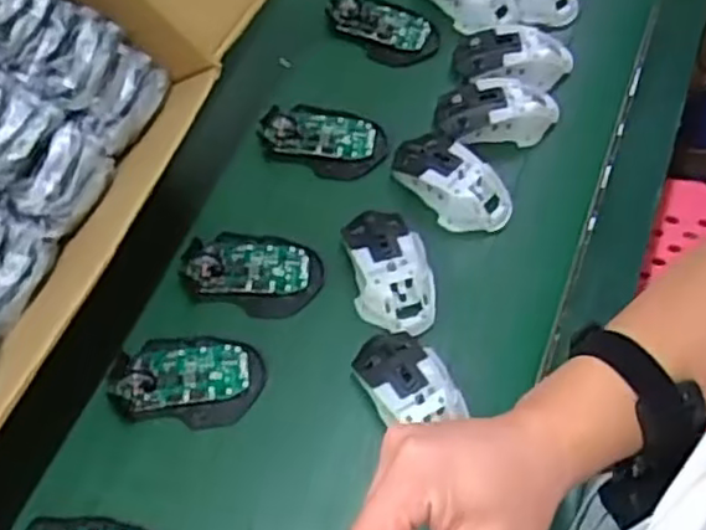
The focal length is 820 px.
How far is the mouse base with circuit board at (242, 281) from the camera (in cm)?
68.5
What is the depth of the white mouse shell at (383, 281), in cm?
68.3
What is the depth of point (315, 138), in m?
0.749
